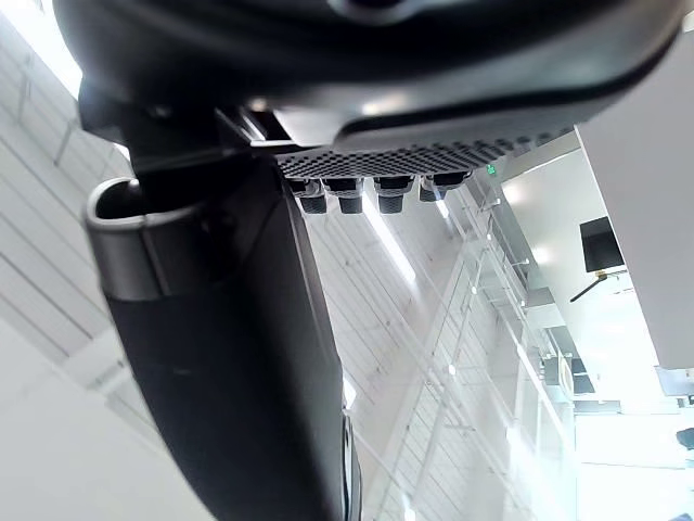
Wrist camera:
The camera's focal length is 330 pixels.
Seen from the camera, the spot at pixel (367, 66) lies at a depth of 4.4 cm.
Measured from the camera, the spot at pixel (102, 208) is 4.6 cm away.
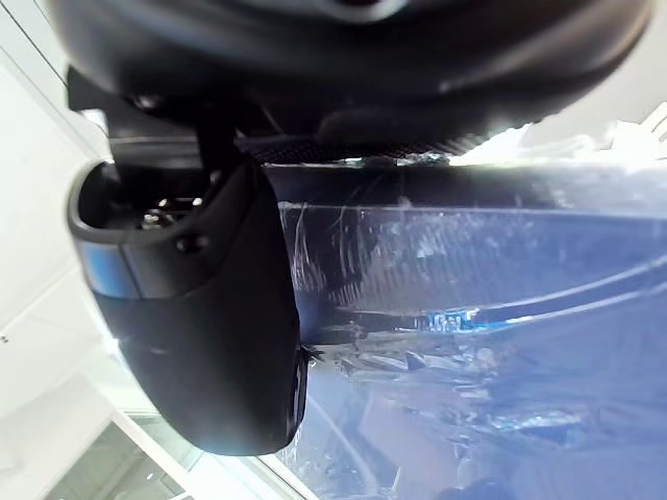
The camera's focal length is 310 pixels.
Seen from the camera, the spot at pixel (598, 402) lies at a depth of 10.1 cm.
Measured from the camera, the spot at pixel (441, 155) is 8.0 cm away.
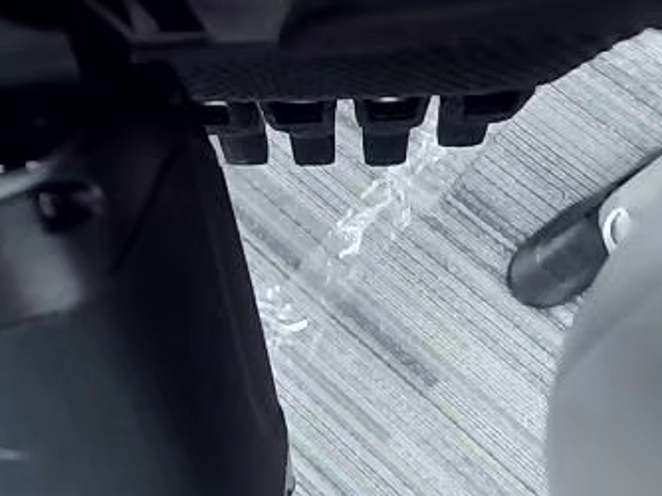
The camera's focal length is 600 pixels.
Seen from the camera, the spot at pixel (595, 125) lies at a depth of 55.8 cm.
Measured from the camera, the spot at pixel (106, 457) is 5.7 cm away.
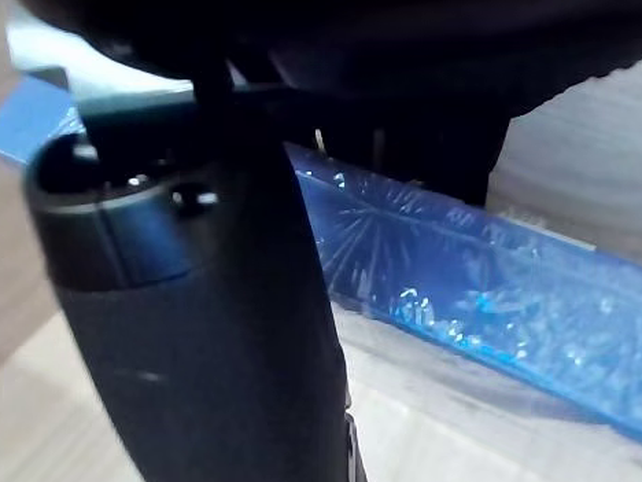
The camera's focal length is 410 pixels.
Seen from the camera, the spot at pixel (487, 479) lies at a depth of 23.2 cm.
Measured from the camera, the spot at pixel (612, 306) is 7.2 cm away.
